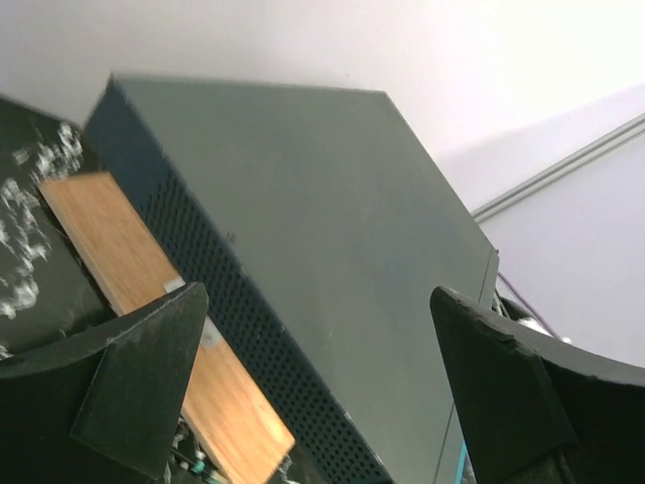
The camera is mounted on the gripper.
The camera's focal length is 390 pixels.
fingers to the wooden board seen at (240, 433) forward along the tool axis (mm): 53
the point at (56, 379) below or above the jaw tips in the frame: below
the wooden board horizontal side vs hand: left
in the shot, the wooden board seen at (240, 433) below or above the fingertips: below
